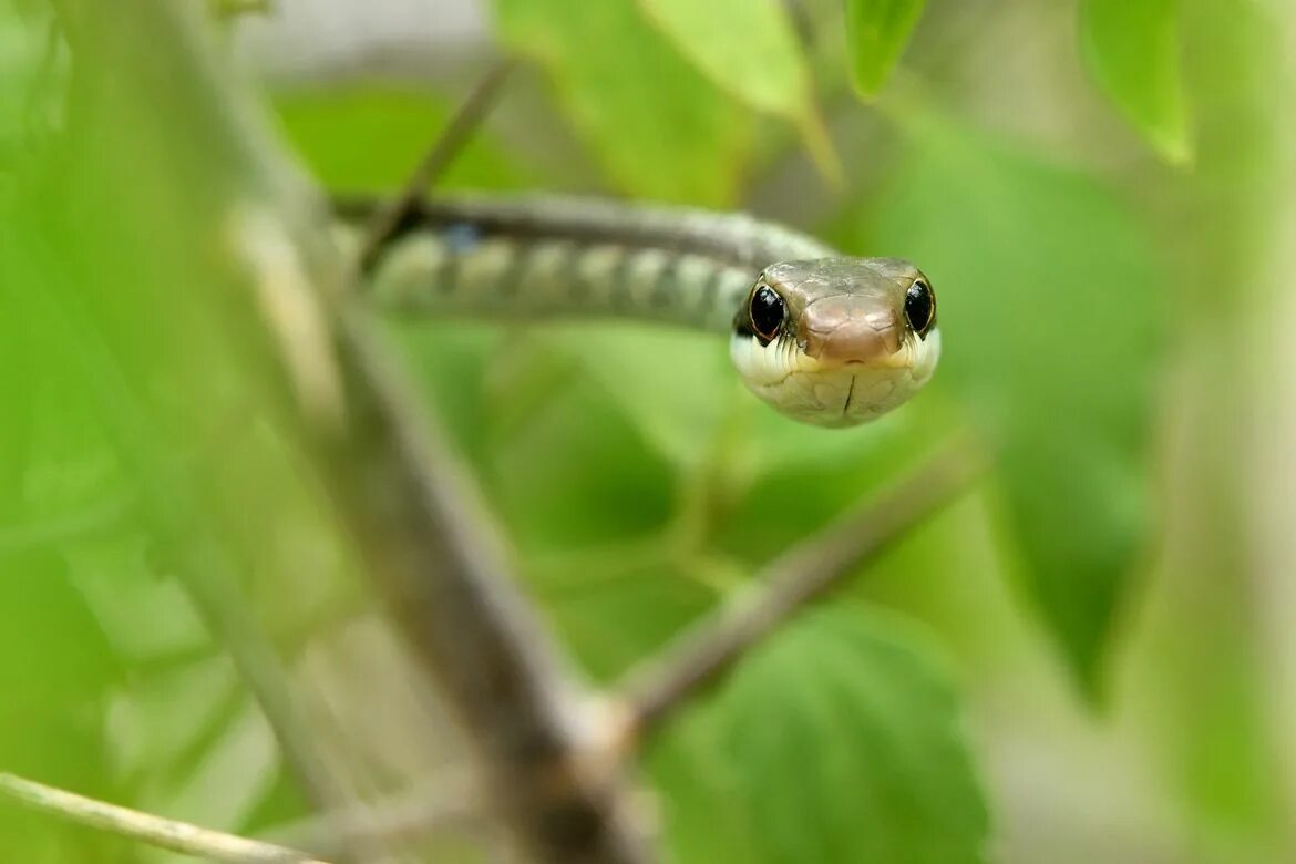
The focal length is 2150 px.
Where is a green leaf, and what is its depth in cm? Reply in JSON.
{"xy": [1041, 359], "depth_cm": 16.0}
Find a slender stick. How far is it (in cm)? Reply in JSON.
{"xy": [790, 589], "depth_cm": 17.7}
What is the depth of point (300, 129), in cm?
19.5
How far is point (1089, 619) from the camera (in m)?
0.158
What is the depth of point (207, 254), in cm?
16.8
